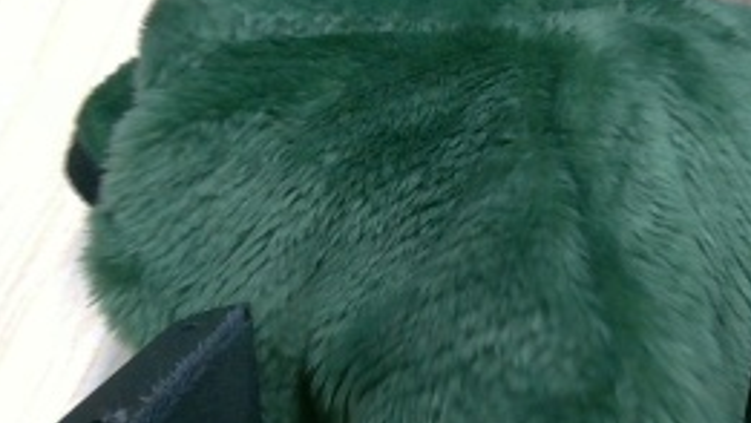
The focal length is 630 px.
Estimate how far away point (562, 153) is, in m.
0.10
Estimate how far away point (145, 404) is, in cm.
6.5
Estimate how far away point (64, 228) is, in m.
0.17
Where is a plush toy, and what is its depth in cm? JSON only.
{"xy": [504, 162], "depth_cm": 9.9}
